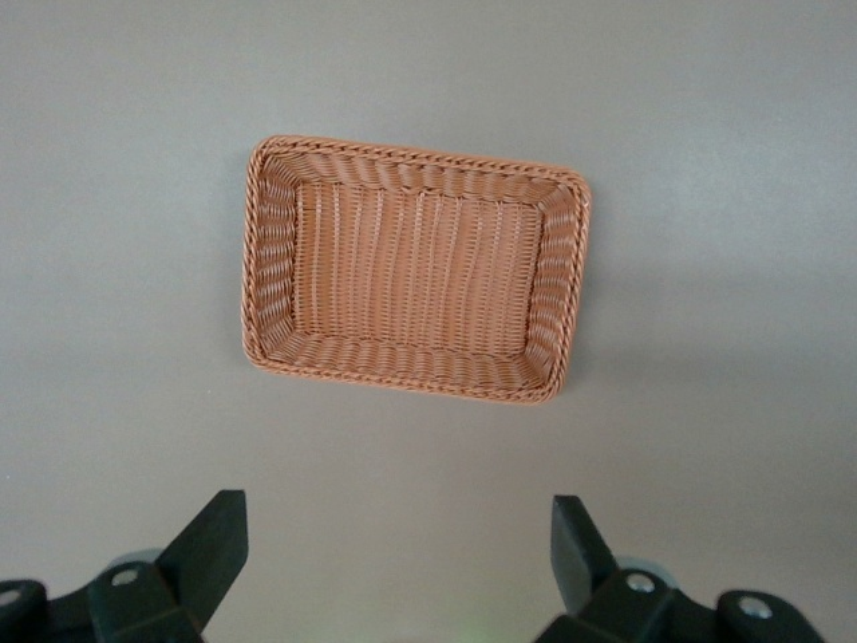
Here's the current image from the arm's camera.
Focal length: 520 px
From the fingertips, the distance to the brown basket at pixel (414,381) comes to 388 mm.
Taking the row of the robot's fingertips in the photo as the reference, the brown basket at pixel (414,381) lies above it.
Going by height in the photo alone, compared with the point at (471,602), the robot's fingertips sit higher.
